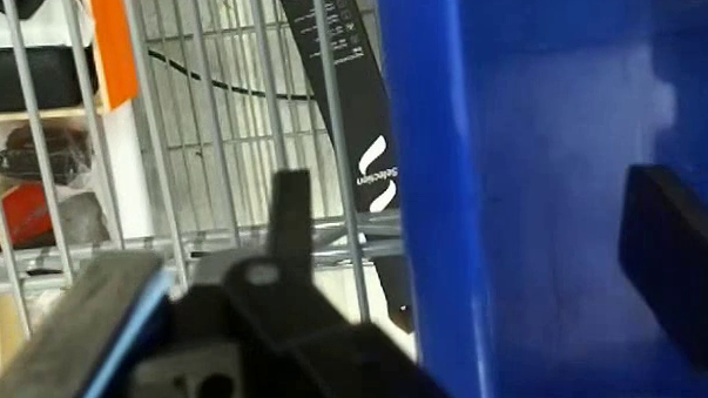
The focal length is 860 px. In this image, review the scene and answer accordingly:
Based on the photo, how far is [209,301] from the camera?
12.3cm

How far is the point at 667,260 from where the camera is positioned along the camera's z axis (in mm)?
149

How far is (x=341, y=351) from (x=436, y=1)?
0.239 ft

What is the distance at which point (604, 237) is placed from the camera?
0.263 meters

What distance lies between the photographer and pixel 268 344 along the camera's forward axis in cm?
10.7

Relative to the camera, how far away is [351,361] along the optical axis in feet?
0.314

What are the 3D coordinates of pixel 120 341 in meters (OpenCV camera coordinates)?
(-0.028, 0.017, 0.104)

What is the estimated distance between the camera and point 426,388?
93 mm

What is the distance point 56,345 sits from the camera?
0.102 metres

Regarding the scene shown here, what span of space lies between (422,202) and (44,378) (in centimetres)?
8.2

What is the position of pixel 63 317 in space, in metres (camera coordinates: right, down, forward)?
(-0.036, 0.015, 0.108)

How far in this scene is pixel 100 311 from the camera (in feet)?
0.358

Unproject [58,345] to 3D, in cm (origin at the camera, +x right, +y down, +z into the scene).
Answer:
(-3.5, 1.7, 10.2)

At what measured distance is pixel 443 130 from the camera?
0.510ft

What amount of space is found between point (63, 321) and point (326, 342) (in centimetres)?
3.4
